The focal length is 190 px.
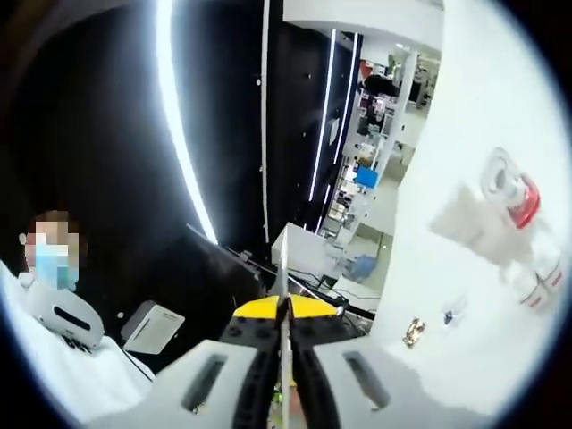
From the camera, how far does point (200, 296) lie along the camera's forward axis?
2979 millimetres

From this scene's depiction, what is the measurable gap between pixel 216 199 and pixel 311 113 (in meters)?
2.82

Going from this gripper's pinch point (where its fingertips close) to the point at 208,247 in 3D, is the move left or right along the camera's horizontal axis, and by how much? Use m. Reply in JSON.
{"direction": "left", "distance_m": 0.297}

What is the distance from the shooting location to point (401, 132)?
5.782 ft

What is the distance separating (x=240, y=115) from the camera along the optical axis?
7.579 feet

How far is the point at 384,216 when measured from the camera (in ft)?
8.60

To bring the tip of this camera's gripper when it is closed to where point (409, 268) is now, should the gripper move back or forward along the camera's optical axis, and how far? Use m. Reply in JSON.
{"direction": "forward", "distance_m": 0.349}

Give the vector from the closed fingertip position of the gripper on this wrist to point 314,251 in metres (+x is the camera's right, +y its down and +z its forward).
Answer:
(0.680, 0.840, 4.168)

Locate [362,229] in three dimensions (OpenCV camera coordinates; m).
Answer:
(1.608, 0.329, 3.643)

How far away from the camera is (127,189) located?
1408 millimetres

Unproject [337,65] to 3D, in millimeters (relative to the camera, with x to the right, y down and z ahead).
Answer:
(1363, -3813, 3593)

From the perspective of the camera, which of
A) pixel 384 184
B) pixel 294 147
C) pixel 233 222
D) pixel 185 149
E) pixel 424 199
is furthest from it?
pixel 294 147

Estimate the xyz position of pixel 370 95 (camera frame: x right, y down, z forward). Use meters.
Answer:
(2.042, -2.811, 3.476)

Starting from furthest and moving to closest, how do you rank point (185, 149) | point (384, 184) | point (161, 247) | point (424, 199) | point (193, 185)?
point (384, 184), point (161, 247), point (193, 185), point (185, 149), point (424, 199)

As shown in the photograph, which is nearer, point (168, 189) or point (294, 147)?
point (168, 189)

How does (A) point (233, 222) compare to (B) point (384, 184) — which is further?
(A) point (233, 222)

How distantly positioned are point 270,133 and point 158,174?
6.577 feet

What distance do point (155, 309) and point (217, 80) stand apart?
9.994 ft

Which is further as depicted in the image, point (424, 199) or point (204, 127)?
point (204, 127)

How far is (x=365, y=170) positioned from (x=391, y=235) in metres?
1.17

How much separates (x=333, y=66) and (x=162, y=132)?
4255 mm

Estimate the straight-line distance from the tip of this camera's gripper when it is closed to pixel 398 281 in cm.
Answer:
57.1

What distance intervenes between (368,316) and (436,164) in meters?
0.72

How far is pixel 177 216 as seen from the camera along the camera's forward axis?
6.915ft

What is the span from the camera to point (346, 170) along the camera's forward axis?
525.7 cm

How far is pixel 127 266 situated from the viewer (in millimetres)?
1631

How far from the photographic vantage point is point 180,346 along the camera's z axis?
8.757 feet
